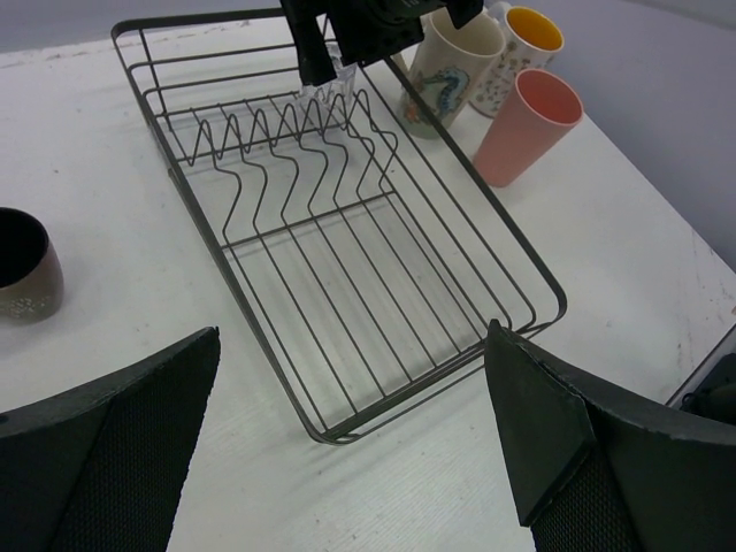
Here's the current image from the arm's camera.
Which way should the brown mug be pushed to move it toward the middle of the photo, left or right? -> right
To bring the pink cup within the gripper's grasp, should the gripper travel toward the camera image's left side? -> no
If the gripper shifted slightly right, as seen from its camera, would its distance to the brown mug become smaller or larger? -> larger
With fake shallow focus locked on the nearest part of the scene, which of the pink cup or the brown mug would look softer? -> the pink cup
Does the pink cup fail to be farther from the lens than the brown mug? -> no
